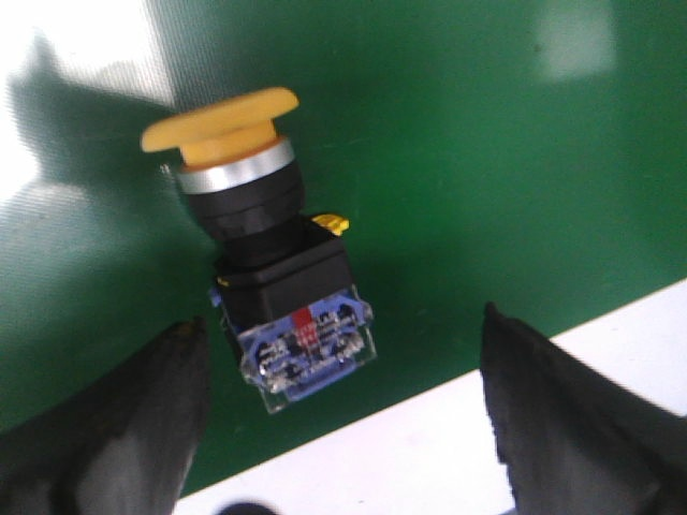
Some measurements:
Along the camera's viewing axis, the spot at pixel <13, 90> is 12.5 cm out.
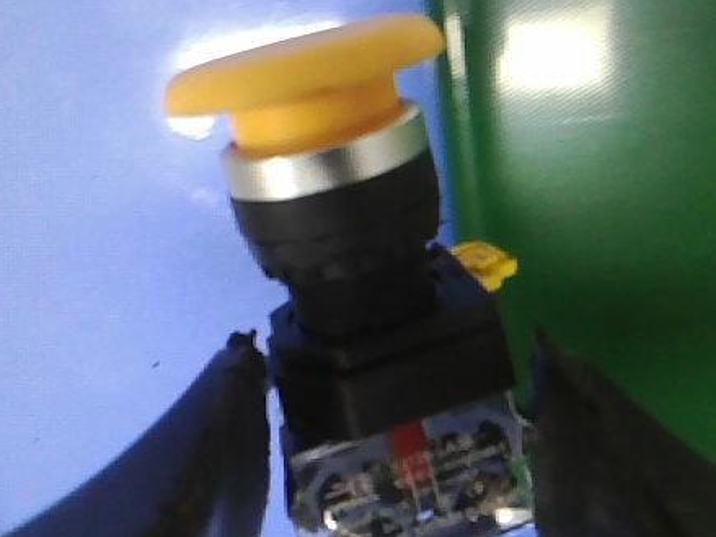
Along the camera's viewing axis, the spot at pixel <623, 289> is 19.2 cm out.
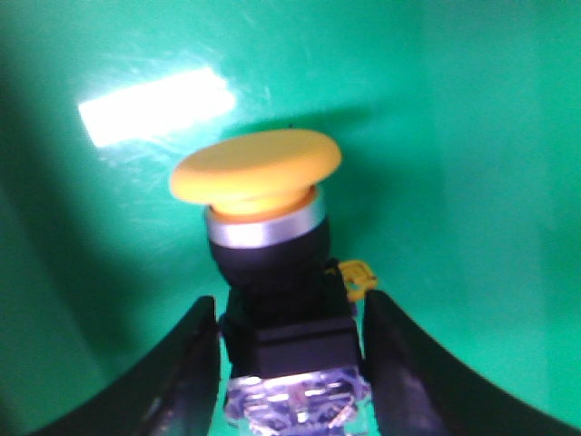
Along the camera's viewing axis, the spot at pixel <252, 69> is 12.9 cm out.
